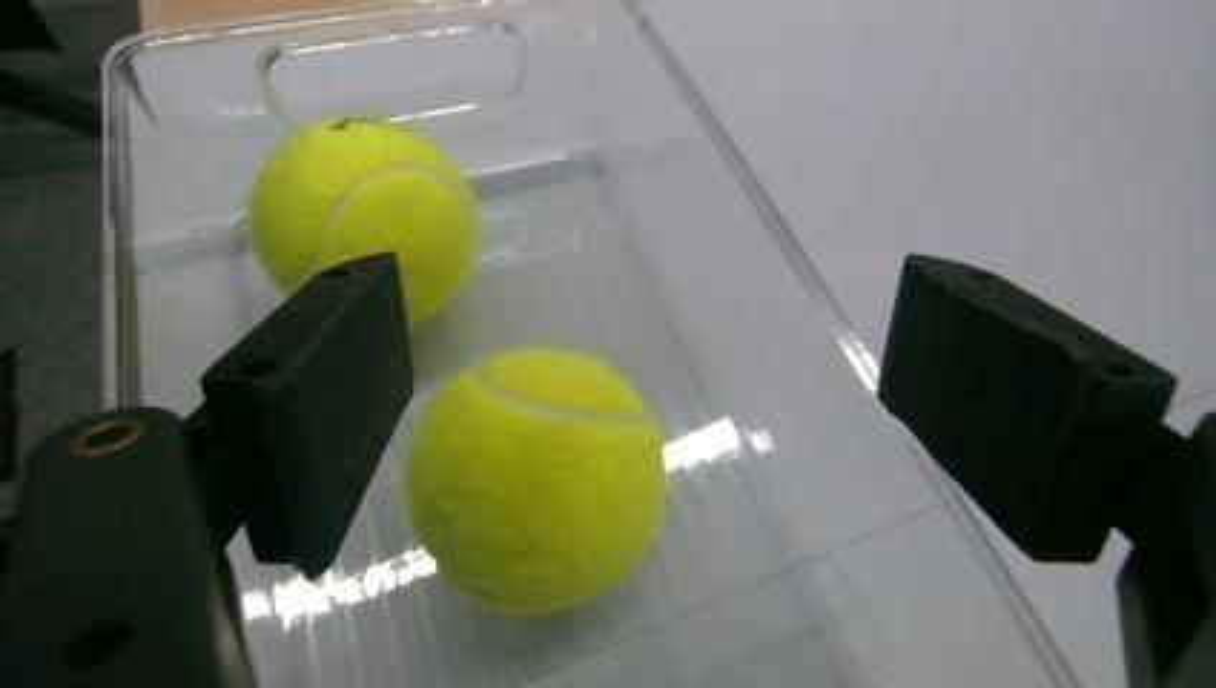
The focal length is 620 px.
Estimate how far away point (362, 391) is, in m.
0.09
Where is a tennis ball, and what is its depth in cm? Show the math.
Location: (534, 471)
Endpoints: (471, 370), (604, 592)
Apparent size = sqrt((604 - 471)**2 + (592 - 370)**2) = 259 px
True size ~ 6.5 cm
Distance = focal length * true size / apparent size = 620 * 6.5 / 259 = 15.6 cm
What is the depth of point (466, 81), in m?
0.29
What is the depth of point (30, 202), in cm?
101.8
